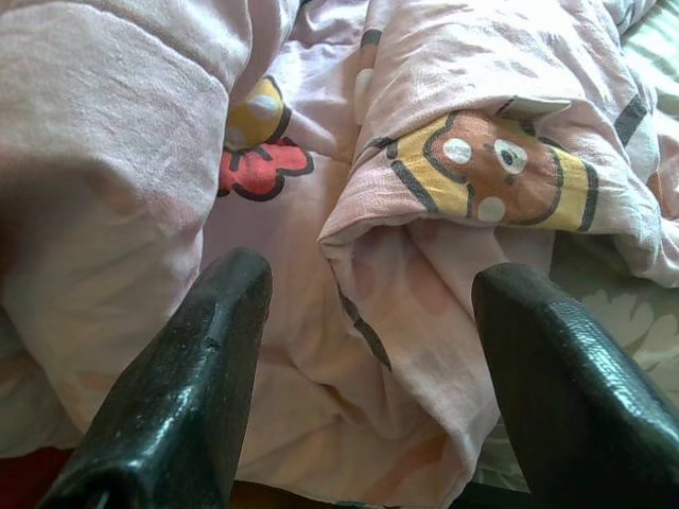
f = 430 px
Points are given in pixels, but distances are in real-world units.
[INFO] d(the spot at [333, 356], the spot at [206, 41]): 14.4 cm.
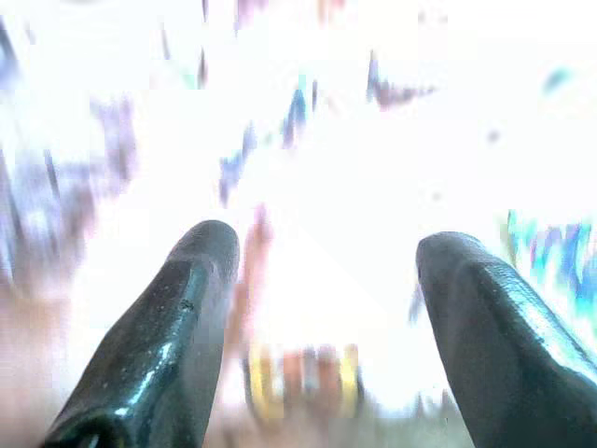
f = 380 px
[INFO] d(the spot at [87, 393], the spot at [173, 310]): 1.7 cm.
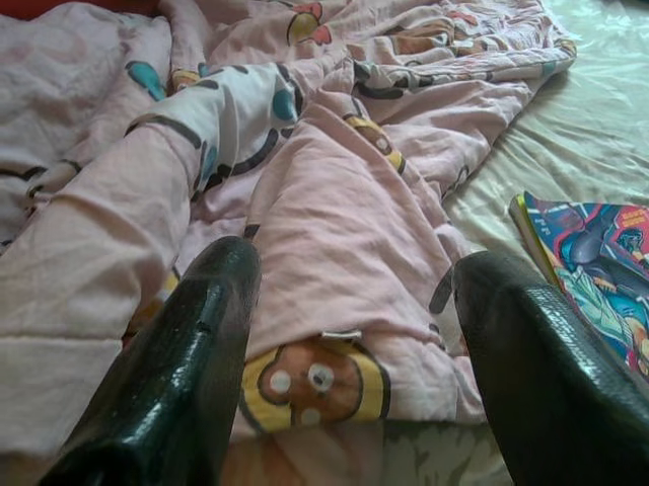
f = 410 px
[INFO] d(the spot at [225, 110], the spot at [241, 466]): 24.9 cm.
